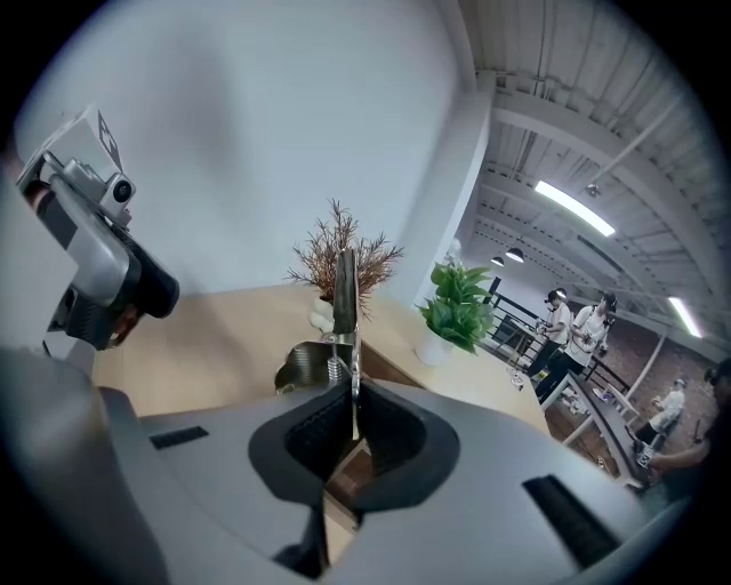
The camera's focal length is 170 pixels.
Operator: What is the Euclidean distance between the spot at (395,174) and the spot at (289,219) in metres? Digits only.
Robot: 0.648
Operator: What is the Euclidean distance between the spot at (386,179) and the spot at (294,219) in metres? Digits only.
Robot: 0.549
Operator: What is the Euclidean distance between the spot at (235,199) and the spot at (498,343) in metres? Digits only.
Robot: 4.194
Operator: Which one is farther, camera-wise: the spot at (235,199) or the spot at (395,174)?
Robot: spot at (395,174)
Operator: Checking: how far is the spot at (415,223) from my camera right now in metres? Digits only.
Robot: 1.224
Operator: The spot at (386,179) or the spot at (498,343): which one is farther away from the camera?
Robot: spot at (498,343)
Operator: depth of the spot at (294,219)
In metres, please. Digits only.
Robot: 0.526
